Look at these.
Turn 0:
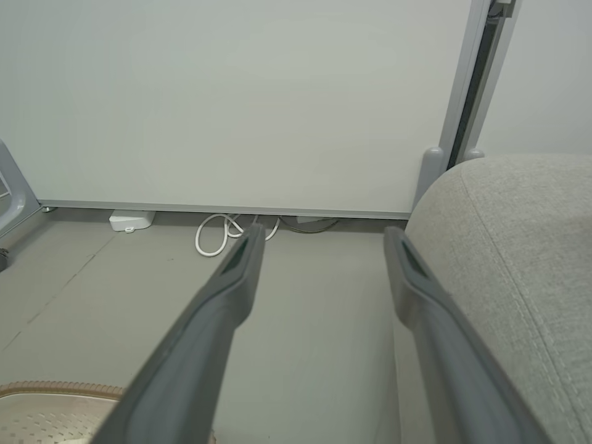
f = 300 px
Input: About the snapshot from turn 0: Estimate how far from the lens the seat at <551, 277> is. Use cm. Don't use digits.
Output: Seventeen centimetres
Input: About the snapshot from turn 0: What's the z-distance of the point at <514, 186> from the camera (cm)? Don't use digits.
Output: Twenty-six centimetres
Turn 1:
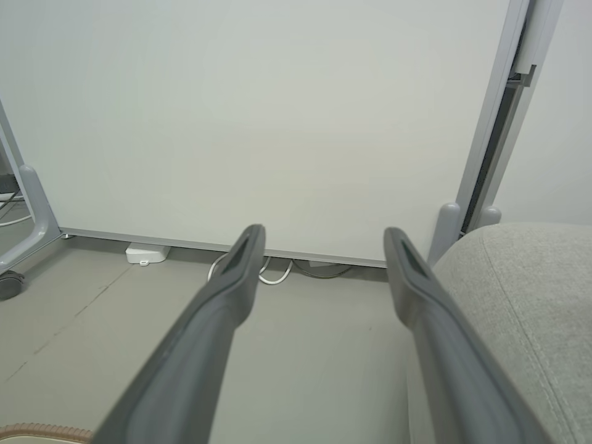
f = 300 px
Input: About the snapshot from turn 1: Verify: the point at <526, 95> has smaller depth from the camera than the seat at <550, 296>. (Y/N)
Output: N
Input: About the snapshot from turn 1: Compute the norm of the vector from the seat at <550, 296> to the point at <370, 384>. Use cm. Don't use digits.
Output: Thirty-nine centimetres
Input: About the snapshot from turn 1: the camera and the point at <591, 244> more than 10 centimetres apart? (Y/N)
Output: Y
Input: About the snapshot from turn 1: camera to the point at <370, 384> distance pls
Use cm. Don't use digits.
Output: Fifty-two centimetres
